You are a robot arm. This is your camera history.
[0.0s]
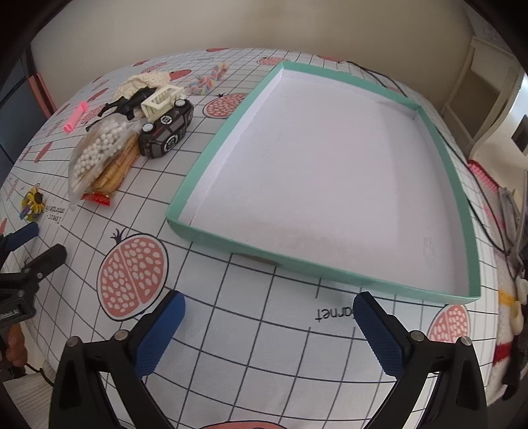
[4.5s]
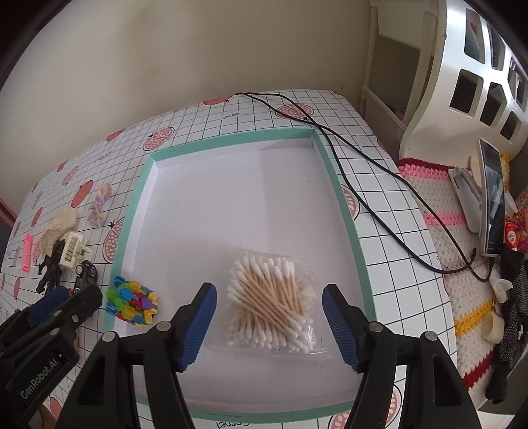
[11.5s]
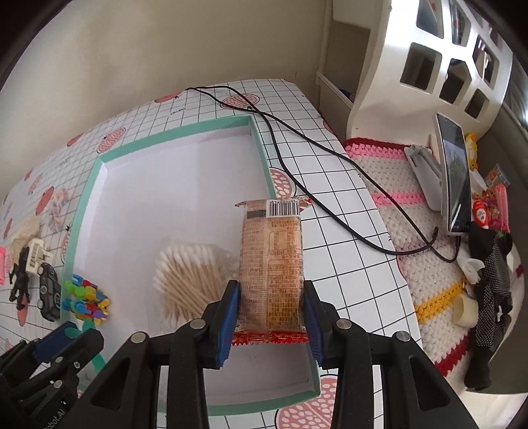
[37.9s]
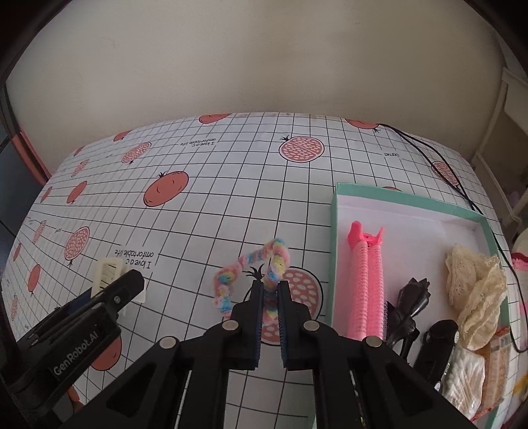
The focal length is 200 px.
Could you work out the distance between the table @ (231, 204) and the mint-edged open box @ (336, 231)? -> About 11.9 cm
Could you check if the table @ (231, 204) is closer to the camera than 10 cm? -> No
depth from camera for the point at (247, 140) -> About 29.2 cm
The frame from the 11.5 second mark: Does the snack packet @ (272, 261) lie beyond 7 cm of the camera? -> Yes
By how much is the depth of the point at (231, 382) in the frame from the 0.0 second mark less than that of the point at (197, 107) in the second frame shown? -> 26.6 cm
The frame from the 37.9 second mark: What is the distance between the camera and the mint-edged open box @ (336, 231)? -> About 15.6 cm
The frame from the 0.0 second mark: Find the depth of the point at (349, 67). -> About 31.2 cm
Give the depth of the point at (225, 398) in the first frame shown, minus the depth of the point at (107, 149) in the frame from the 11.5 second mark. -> -16.8 cm
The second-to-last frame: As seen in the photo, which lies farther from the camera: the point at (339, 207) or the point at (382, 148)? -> The point at (382, 148)
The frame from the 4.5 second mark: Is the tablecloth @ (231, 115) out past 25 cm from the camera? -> Yes
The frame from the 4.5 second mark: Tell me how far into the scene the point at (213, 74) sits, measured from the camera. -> About 35.6 cm
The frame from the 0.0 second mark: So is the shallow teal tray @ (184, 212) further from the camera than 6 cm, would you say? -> Yes
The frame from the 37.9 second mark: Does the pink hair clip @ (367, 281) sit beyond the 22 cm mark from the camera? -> No
